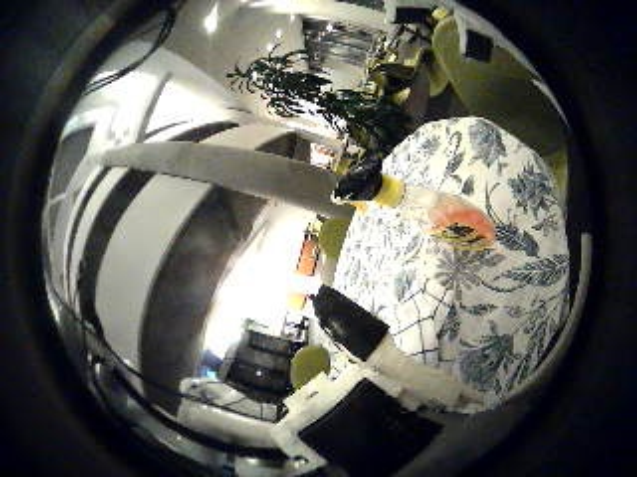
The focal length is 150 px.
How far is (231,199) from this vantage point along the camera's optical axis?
2.43m

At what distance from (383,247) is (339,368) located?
376 millimetres

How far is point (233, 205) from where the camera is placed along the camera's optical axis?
8.332ft

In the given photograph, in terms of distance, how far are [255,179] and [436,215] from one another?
205.8 centimetres

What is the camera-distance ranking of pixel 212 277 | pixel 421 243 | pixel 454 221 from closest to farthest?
pixel 454 221 → pixel 421 243 → pixel 212 277

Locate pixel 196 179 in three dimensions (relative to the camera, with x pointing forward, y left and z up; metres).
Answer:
(1.856, 1.888, 0.860)

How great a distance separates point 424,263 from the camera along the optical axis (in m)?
0.27

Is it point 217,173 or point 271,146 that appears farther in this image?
point 271,146

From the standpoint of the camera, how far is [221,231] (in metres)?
2.40

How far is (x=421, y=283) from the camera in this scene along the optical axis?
26.6 cm

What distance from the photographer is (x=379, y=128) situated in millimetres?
1326

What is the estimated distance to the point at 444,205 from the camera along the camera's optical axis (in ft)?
0.43

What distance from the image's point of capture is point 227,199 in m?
2.33

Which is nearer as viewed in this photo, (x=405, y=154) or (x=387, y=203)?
(x=387, y=203)

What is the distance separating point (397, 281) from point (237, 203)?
295.4 cm

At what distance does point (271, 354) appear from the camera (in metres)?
2.94

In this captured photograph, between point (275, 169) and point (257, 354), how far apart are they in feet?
12.94

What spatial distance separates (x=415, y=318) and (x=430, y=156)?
1.287 feet

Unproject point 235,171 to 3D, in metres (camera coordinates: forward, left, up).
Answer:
(1.801, 1.107, 0.858)

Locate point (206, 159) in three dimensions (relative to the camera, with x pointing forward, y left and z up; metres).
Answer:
(1.713, 1.607, 1.084)

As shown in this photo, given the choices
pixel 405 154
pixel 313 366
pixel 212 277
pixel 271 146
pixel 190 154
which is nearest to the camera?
pixel 405 154

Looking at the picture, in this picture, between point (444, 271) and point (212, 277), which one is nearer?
point (444, 271)

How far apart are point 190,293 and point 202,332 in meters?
1.06
